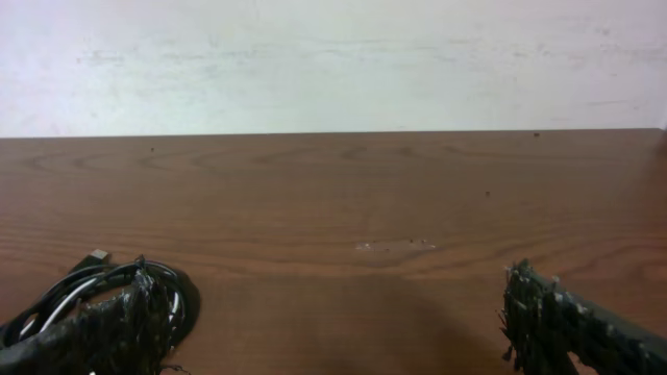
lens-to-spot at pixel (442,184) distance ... 17.7 inches
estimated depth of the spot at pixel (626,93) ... 22.1 inches
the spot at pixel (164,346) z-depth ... 3.7 inches
